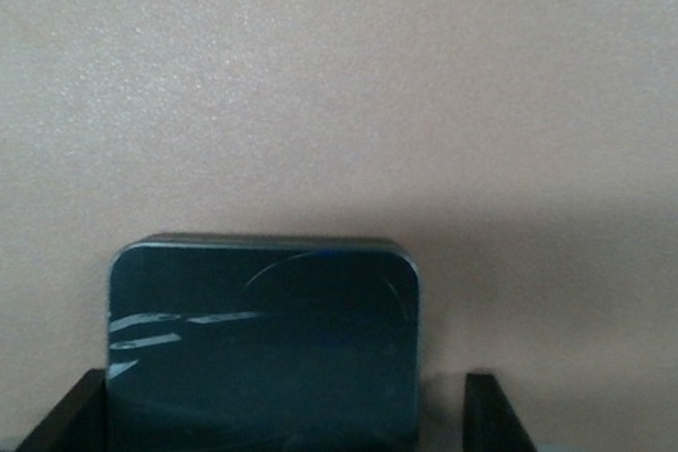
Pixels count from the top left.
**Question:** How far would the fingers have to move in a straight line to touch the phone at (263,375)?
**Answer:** Roughly 30mm.

